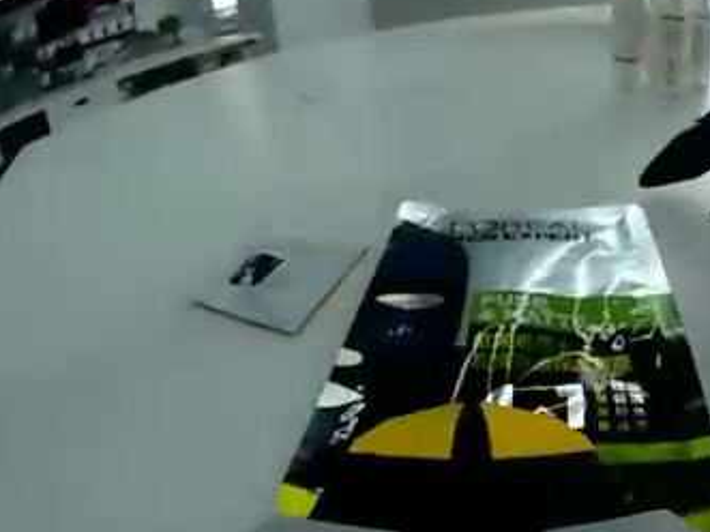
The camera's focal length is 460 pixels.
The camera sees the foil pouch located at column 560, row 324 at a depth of 0.139 meters.
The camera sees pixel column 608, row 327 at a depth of 0.133 meters.
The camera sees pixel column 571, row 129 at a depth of 0.294 meters.
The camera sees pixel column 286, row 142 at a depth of 0.367 meters.
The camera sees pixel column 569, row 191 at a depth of 0.219 meters.
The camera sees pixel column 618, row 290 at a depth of 0.145 meters.
